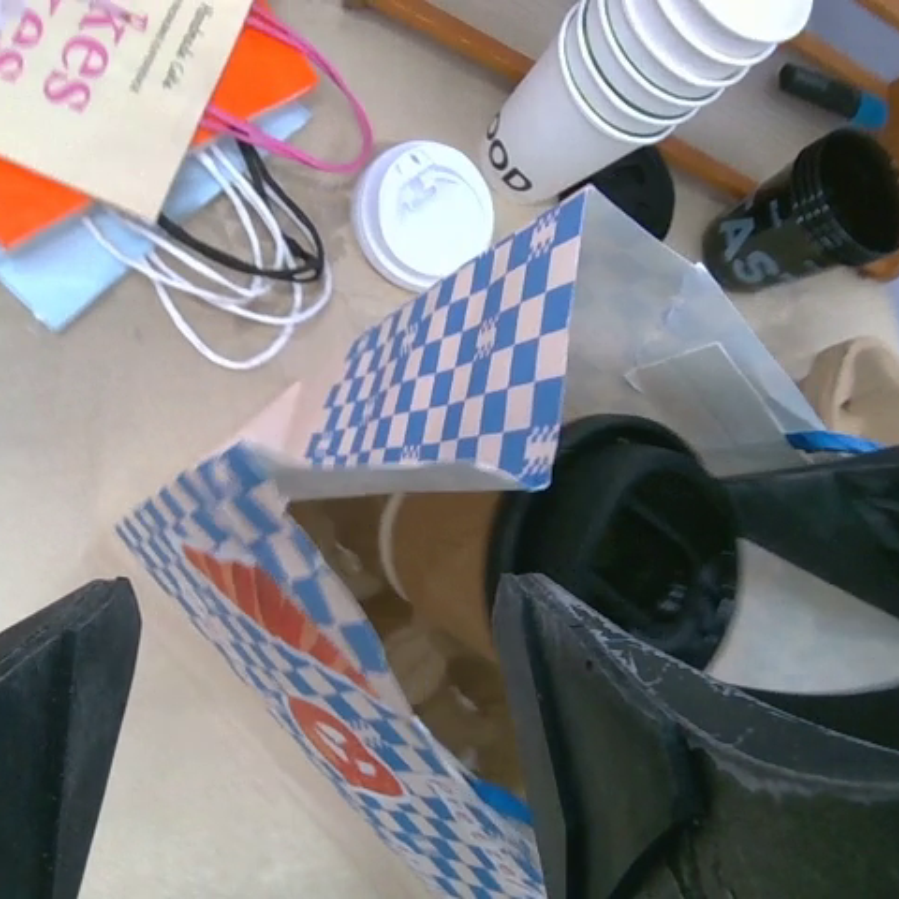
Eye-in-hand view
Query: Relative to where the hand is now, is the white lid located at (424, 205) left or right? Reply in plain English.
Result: From the hand's current position, the white lid located at (424, 205) is to the right.
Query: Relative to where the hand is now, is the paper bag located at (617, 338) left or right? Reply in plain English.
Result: From the hand's current position, the paper bag located at (617, 338) is to the right.
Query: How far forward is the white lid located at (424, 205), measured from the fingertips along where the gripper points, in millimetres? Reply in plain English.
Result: Counting only the direction the gripper points, the white lid located at (424, 205) is ahead of the jaw tips by 351 millimetres.
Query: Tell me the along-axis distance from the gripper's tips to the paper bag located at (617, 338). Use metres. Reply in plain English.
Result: The remaining forward travel before the fingers are even with the paper bag located at (617, 338) is 0.110 metres.
